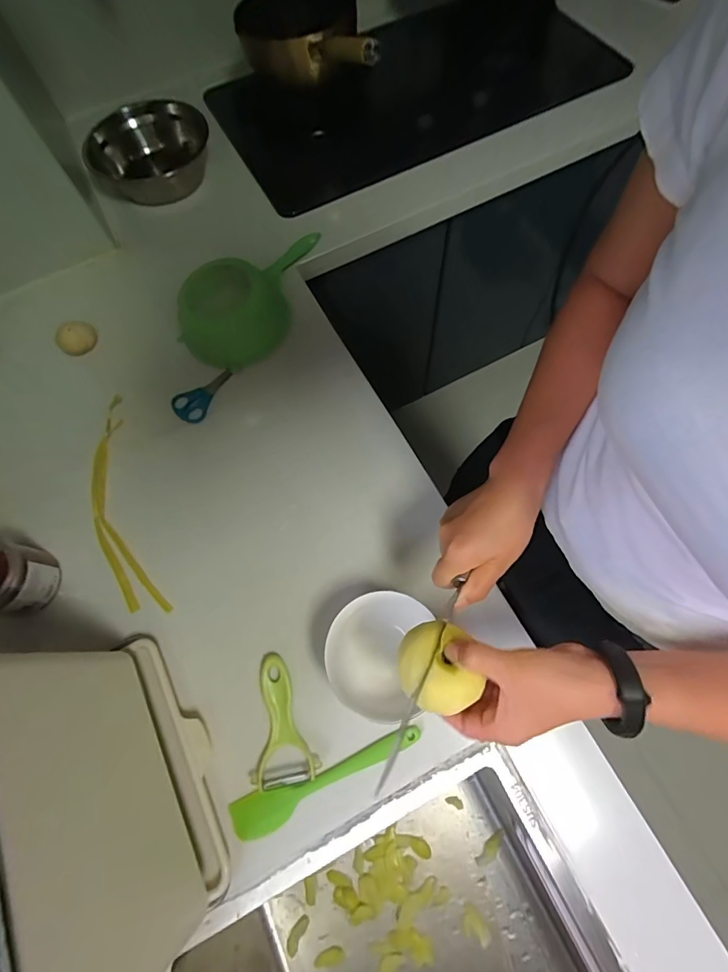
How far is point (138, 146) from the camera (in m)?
0.733
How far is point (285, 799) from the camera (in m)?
0.434
